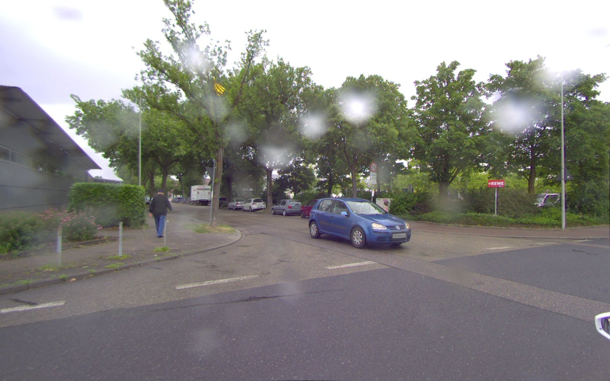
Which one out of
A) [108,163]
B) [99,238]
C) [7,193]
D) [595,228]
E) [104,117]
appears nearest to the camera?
[99,238]

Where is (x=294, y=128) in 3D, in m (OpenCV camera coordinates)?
(-1.27, -5.95, 29.98)

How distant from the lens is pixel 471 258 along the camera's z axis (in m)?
7.67

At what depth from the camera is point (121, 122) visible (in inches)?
1027

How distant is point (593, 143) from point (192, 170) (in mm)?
71713

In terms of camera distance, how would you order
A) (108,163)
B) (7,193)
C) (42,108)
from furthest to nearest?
(108,163)
(7,193)
(42,108)

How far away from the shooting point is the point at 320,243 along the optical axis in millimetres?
9866

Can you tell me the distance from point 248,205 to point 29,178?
775 inches

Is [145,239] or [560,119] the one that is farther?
[560,119]

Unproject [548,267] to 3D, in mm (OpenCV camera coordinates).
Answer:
(5085, 1509, 6606)

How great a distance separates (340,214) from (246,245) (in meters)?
3.14

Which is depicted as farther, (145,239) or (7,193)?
(7,193)

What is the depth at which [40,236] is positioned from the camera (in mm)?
8318

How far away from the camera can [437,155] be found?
21.5 metres

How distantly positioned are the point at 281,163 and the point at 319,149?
2042cm

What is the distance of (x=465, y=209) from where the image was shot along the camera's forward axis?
65.9 feet

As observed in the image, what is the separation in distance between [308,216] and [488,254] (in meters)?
5.92

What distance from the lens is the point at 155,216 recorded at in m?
11.2

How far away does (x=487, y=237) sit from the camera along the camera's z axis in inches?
461

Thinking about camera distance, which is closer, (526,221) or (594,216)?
(526,221)

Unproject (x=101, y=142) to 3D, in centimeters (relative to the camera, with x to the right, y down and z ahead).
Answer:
(-1843, -434, 2796)

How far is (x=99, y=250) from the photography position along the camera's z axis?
7.51 metres

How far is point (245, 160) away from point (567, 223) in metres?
36.1
